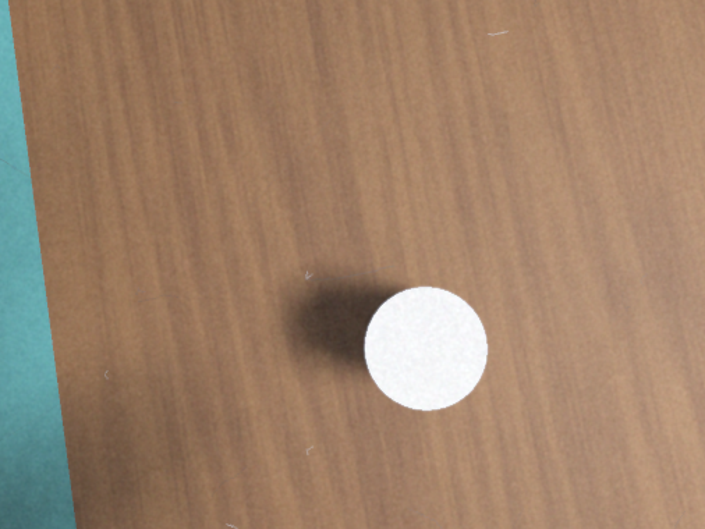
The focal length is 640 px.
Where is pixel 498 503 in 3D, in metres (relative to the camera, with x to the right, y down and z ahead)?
(0.057, 0.094, 0.252)

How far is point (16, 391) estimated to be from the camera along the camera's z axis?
0.285 metres

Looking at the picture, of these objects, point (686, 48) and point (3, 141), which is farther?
point (3, 141)

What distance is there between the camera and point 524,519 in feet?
0.819

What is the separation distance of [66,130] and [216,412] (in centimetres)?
14.2

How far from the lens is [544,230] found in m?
0.257

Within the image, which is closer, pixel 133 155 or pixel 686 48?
pixel 686 48

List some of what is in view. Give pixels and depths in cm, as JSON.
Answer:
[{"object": "cylinder", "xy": [425, 348], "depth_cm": 19.1}]

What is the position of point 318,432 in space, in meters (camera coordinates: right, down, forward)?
(-0.014, 0.069, 0.264)

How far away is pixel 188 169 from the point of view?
0.281 m

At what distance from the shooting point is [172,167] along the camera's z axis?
28.2cm

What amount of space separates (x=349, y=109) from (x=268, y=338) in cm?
10.3

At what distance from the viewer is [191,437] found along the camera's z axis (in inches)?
10.71

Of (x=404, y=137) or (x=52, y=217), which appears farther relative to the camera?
(x=52, y=217)

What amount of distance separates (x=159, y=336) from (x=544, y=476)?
0.168m

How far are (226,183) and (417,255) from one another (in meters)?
0.088

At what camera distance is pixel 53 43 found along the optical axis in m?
0.295

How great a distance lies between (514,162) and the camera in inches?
10.25
